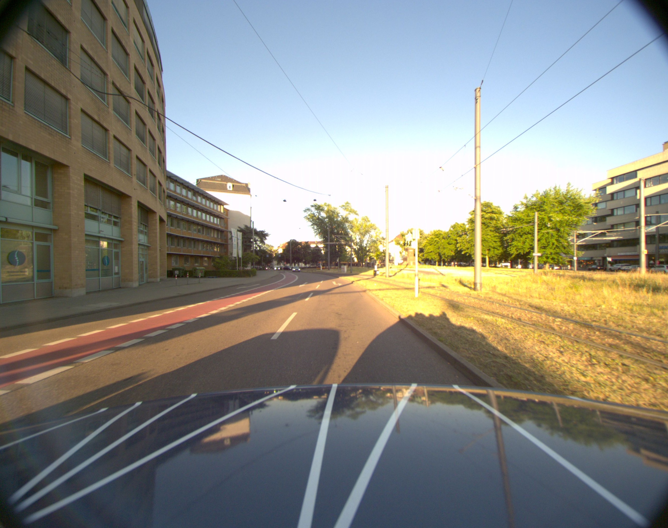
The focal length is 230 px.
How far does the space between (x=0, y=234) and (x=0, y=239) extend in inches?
8.1

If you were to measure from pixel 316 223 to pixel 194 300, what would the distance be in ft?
181

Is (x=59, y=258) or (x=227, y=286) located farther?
(x=227, y=286)

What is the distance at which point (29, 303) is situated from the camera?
10730 mm

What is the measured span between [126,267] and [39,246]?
20.5 ft

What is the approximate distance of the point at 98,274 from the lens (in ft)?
49.1

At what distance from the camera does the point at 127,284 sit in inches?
685

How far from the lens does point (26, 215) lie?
10.8m

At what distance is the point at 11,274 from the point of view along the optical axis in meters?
10.2

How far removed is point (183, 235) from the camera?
4089 centimetres

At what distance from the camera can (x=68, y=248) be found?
1213cm

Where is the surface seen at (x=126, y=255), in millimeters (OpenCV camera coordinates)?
(-15464, -803, 17374)

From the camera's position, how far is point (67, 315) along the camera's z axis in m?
8.83

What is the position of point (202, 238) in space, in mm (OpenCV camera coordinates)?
(-24903, -5253, 43889)

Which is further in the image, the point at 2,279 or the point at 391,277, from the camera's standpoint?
the point at 391,277

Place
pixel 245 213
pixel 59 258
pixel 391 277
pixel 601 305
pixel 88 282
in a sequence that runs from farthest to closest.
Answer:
pixel 245 213 → pixel 391 277 → pixel 88 282 → pixel 59 258 → pixel 601 305

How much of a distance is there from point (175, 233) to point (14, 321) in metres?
35.6

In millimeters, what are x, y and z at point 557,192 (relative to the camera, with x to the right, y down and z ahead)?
(40741, -13605, 43051)

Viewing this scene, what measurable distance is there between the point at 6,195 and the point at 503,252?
2782 inches

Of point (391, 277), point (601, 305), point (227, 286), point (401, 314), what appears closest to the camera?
point (401, 314)

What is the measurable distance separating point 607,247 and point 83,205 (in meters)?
95.3

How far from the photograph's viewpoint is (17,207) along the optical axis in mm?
10426

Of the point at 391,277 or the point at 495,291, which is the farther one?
the point at 391,277
